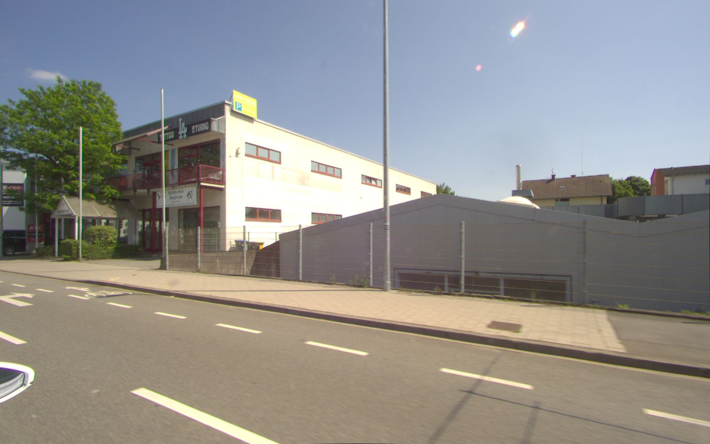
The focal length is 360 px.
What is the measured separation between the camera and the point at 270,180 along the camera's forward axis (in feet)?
81.6

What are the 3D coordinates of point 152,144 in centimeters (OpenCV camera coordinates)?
(-1463, -579, 2612)

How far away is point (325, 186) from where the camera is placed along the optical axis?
30.3 m

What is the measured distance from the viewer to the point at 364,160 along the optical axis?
3578cm

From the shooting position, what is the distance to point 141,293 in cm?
963

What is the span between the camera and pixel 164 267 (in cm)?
1504

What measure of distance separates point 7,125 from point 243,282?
19.5 meters

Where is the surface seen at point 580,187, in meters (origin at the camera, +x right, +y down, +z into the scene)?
(37.45, -6.68, 60.54)

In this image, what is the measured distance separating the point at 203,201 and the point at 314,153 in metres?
10.9

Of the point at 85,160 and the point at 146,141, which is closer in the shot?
the point at 85,160

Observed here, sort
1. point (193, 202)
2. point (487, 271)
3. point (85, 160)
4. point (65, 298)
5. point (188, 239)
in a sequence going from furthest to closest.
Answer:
point (85, 160)
point (193, 202)
point (188, 239)
point (487, 271)
point (65, 298)

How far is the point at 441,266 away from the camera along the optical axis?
1395 cm

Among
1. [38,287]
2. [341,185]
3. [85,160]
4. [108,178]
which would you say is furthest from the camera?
[341,185]

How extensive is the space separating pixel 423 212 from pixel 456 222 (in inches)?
53.4

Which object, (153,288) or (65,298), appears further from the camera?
(153,288)

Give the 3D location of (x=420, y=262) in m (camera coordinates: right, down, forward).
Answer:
(2.59, 1.29, 14.39)

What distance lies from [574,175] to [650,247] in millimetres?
62747

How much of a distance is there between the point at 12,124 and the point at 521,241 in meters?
26.6

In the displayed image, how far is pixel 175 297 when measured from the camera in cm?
925

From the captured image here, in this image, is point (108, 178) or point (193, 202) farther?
point (108, 178)

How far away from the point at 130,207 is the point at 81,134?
4989 millimetres

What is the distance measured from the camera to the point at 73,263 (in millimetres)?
17560

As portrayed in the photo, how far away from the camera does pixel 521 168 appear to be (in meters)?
25.7
